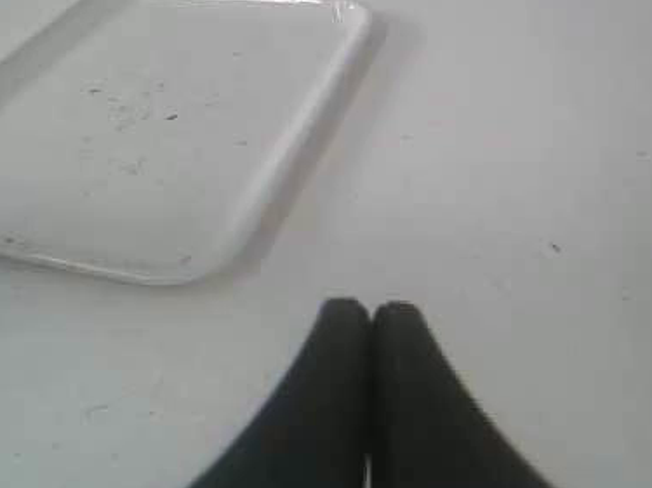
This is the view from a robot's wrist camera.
Point (433, 101) farther than point (595, 375) by?
A) 0.066 m
B) 0.143 m
C) 0.045 m
D) 0.097 m
B

How far off is the tray at (272, 174) from whoever took this picture?
A) 1.236 m
B) 0.714 m
C) 0.412 m
C

What distance is there between the tray at (272, 174) and point (219, 289)?
A) 0.112 m
B) 0.076 m
B

Which is nearer to the camera, would you say: point (564, 98) or point (538, 2)?
A) point (564, 98)
B) point (538, 2)
A

How far off is point (393, 356) from whoever took this picture?
A) 0.218 m
B) 0.100 m
B

Of point (326, 9) and point (219, 289), is the latter farther from the camera?
A) Yes
B) No
B

